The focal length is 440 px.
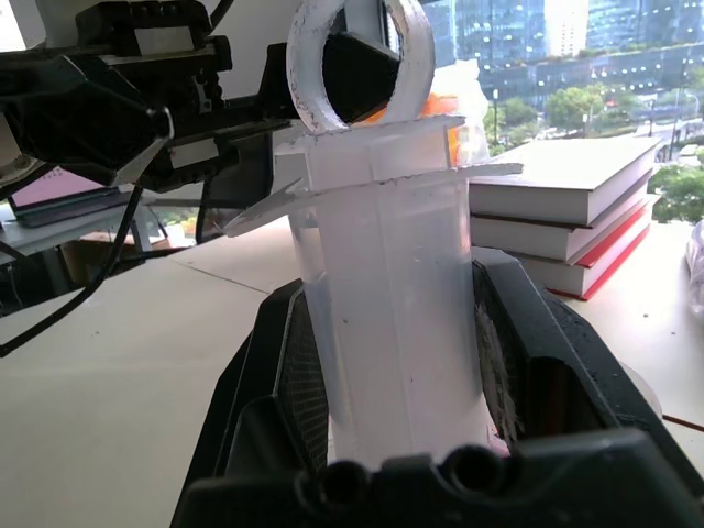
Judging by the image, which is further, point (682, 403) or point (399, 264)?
point (682, 403)

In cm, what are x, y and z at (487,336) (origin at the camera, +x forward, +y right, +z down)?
(7.6, 2.5, 1.3)

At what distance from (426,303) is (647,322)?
0.337m

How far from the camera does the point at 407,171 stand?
0.075 metres

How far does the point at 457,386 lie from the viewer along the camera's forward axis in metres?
0.085

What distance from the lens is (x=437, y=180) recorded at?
0.244ft

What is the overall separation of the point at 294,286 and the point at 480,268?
36 millimetres

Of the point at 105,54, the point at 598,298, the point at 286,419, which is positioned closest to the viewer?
the point at 286,419

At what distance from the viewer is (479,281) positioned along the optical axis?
0.267ft

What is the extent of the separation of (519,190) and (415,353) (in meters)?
0.335

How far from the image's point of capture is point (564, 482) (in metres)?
0.051

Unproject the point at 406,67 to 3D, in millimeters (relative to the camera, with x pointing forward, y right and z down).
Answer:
(77, 10, -35)

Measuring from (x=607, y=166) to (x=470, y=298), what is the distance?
15.55 inches

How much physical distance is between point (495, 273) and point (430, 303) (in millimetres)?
13

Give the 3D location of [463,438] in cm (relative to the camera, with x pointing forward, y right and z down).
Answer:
(8.7, 2.3, 3.5)

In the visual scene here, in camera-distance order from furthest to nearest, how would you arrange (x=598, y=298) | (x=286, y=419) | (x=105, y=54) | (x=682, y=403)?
(x=598, y=298), (x=682, y=403), (x=105, y=54), (x=286, y=419)

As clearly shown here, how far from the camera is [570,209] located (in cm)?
35.6

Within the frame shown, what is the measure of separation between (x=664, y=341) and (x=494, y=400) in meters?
0.308

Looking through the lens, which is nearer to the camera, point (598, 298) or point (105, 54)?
point (105, 54)

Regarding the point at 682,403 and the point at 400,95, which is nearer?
the point at 400,95

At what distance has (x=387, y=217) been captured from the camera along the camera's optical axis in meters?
0.076

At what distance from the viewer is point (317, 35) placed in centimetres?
7.9

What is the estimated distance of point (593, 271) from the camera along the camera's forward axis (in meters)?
0.381
